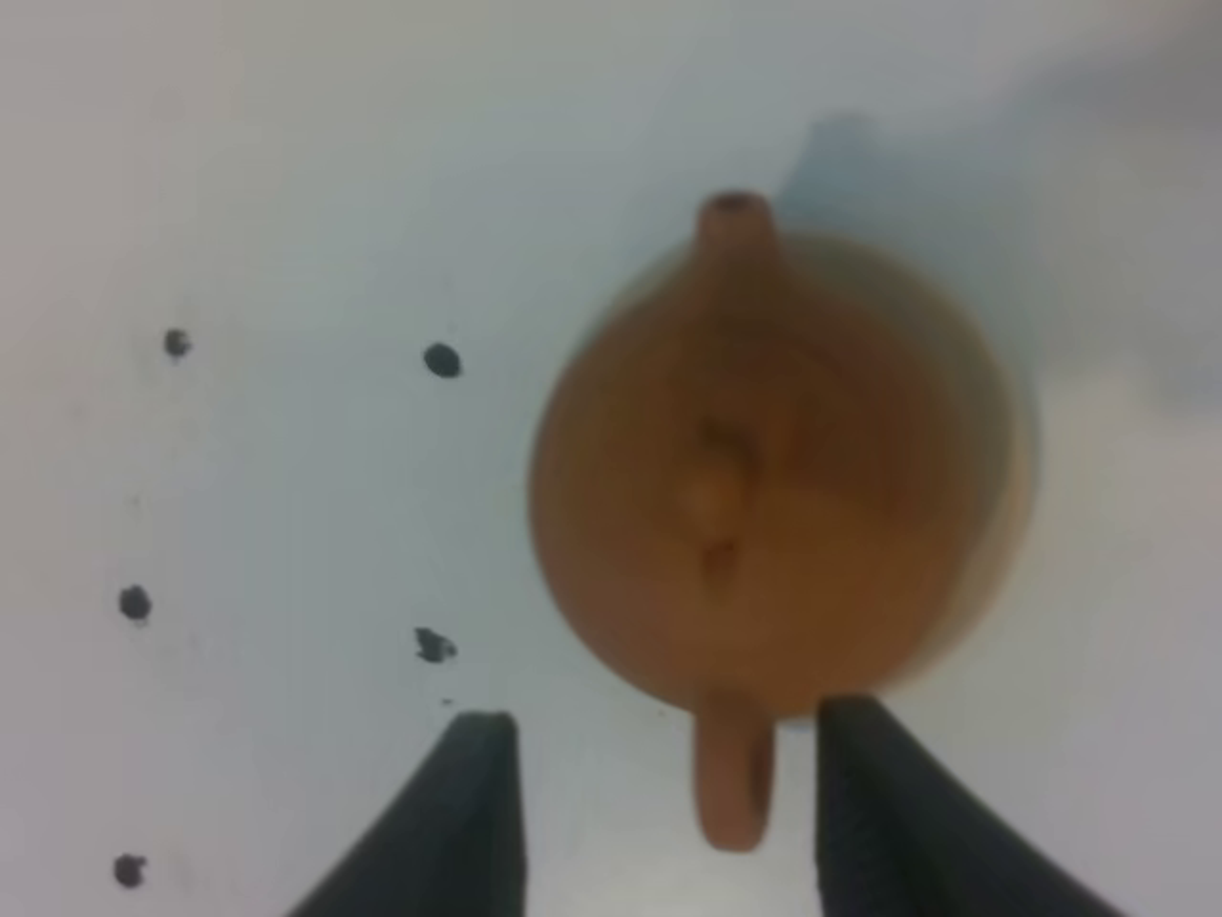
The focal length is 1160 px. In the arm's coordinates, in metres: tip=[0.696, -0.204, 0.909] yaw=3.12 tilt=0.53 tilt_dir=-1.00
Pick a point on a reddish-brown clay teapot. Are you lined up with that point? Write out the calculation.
Reddish-brown clay teapot: at (757, 469)
Where the gripper would land: (815, 614)
Gap right in the image ≈ -0.004 m
Gap up in the image ≈ 0.031 m
Image right, in the arm's axes = (cos(yaw), sin(yaw)) = (cos(3.12), sin(3.12)) = (-1.000, 0.022)
Image up, in the arm's axes = (-sin(yaw), cos(yaw)) = (-0.022, -1.000)
Move = gap right × image right + gap up × image up = -0.004 × (-1.000, 0.022) + 0.031 × (-0.022, -1.000) = (0.003, -0.031) m
Target = tip + move = (0.696, -0.204) + (0.003, -0.031) = (0.699, -0.235) m
Length of the move = √(0.003² + (-0.031)²) = 0.031 m
Lined up (within 0.02 m)? 0.031 ≥ 0.02, so no
